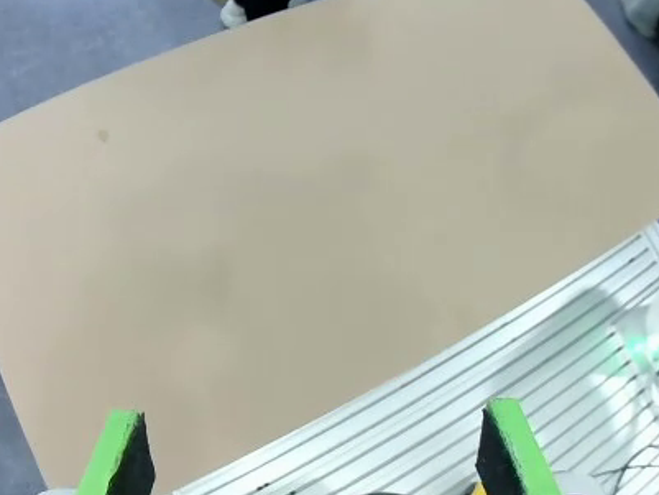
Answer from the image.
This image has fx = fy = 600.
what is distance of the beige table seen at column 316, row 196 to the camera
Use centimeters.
83.8
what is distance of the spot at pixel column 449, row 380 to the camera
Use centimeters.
91.6
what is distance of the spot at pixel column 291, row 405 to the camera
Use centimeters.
73.8
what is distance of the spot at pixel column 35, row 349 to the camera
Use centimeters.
71.6
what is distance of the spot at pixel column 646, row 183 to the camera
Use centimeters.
93.3
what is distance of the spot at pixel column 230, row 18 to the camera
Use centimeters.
191.6
